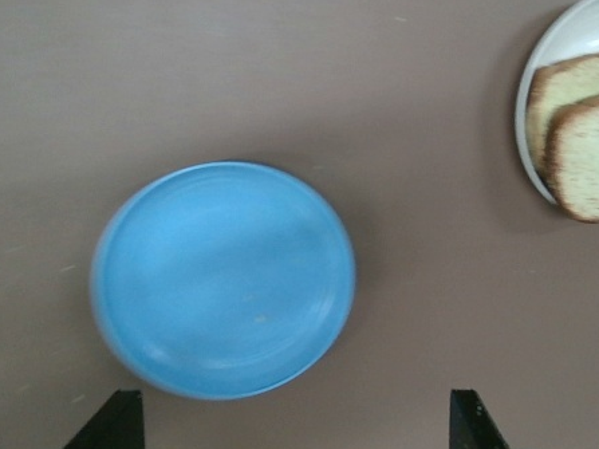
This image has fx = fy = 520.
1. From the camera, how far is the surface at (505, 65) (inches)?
16.7 inches or so.
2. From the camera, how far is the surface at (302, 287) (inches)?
17.3 inches or so.
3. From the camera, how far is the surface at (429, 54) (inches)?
16.2 inches or so.
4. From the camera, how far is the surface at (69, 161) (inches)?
15.6 inches or so.
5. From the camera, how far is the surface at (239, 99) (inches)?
15.8 inches or so.
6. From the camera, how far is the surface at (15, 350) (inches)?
16.9 inches or so.
